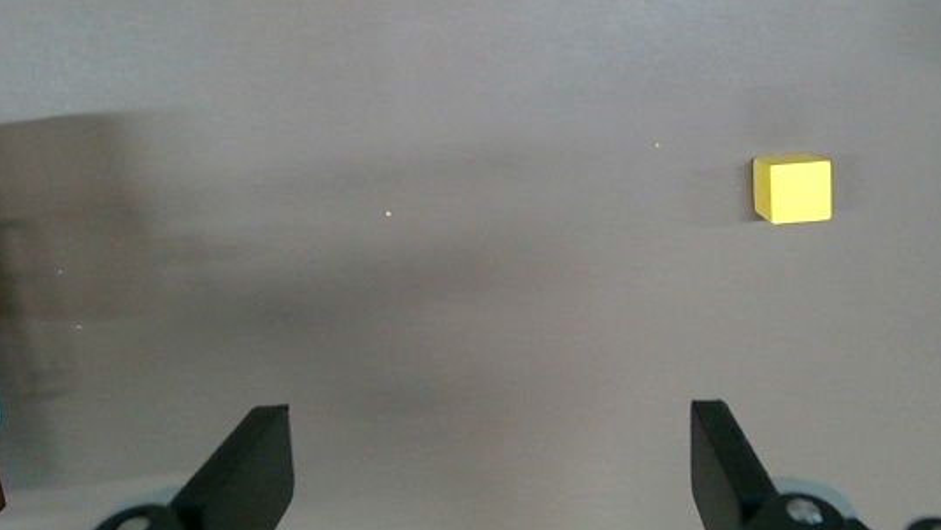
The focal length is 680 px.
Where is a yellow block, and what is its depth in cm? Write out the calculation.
Pixel: (790, 183)
Endpoints: (754, 189), (831, 189)
Size in the image = 831 - 754 = 77 px
Actual size ≈ 6.2 cm
Distance = focal length * actual size / size in the image = 680 * 6.2 / 77 = 54.8 cm
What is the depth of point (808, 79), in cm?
58.7
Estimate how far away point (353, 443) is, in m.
0.645
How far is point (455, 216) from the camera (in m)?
0.610
